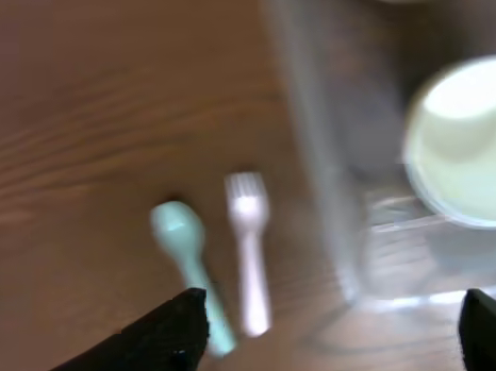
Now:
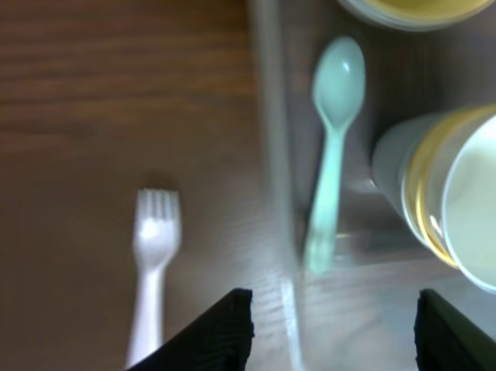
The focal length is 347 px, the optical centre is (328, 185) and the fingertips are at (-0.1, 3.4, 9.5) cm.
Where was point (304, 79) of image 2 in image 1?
[339, 66]
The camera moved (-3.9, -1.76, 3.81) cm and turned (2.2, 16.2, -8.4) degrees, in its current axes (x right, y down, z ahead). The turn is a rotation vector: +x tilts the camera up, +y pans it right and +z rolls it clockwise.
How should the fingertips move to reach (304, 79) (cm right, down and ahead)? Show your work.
In image 1: (339, 66)
Lens distortion: small
With the camera's turn undone = (339, 66) rotated by (-2.2, -16.2, 8.4) degrees = (257, 74)
Disparity in x = 257 - 304 = -47 px
Pixels from centre = 257 - 328 = -71 px
Depth = (focal length · move right - pixels from centre · move ahead) / disparity = (347 · (-3.9) - (-71) · 3.81) / (-47) = (-1353.3 - (-270.51)) / (-47) = -1082.79 / (-47) = 23.0 cm
Right of the camera = (x - centre x) · depth / focal length = (304 - 328) · 23.0 / 347 = -1.6 cm
Down from the camera = (y - centre y) · depth / focal length = (79 - 185) · 23.0 / 347 = -7.0 cm
Offset = (right, down, depth) - fingertips = (-1.6, -7.0, 23.0) - (-0.1, 3.4, 9.5) = (-1.5, -10.4, 13.5) cm
Is that point where the fingertips would close? no
